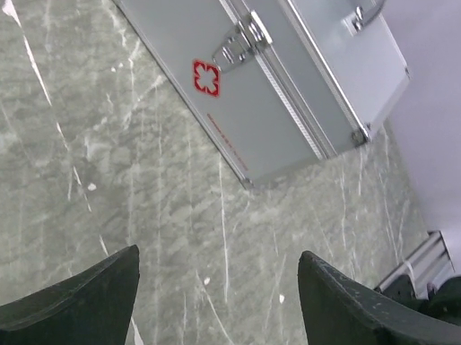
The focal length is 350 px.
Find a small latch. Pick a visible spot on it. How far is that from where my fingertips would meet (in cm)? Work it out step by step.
Where the fingertips would meet: pixel (218, 256), depth ≈ 14.9 cm
Small latch: pixel (247, 38), depth ≈ 29.0 cm
Ahead = object depth − fingertip depth = 29.0 − 14.9 = 14.1 cm
Right of the fingertips ≈ 1.9 cm
Down from the fingertips ≈ -16.5 cm
Straight-line distance = √(ahead² + right² + down²) = √(14.1² + 1.9² + (-16.5)²) = 21.8 cm
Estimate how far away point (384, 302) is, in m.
0.090
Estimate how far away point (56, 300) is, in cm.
8.8
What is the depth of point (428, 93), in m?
0.660
